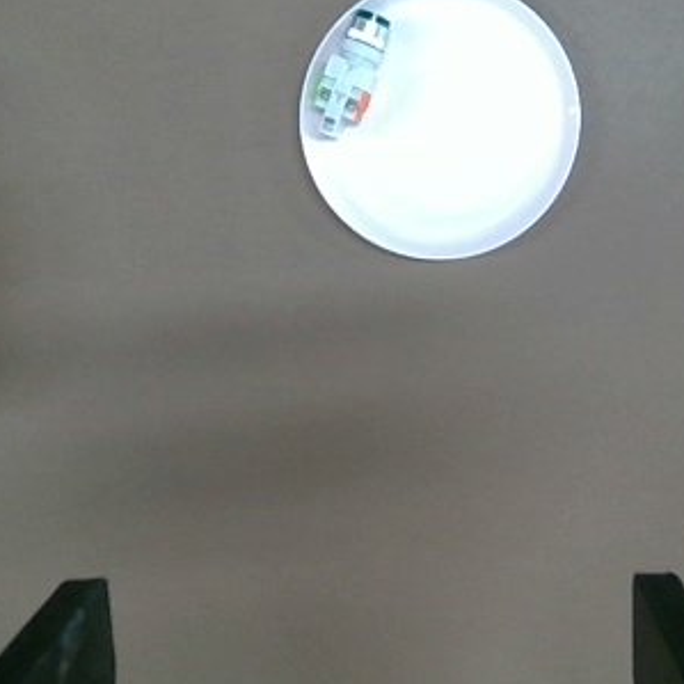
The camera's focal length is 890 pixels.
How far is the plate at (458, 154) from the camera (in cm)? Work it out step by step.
Actual size ≈ 18.4 cm
Opposite edges: (300, 117), (579, 117)
Size in the image = 579 - 300 = 279 px
Depth = focal length · actual size / size in the image = 890 · 18.4 / 279 = 58.7 cm
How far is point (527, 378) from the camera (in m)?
0.62
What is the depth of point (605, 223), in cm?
60.2
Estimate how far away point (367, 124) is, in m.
0.60
